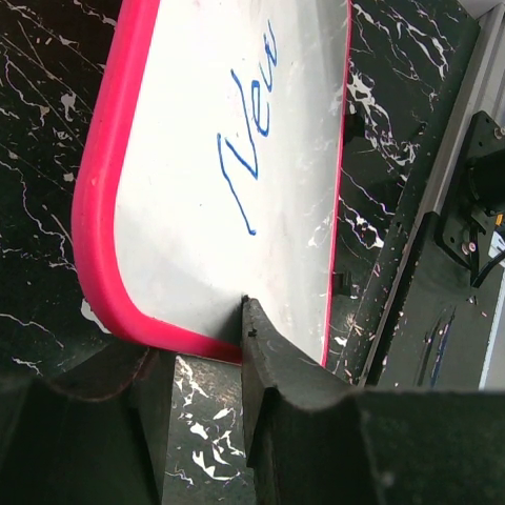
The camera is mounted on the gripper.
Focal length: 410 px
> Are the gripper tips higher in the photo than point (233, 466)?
Yes.
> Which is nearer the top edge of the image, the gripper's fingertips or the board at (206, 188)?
The board at (206, 188).
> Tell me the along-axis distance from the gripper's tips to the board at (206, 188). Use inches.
0.3 inches.
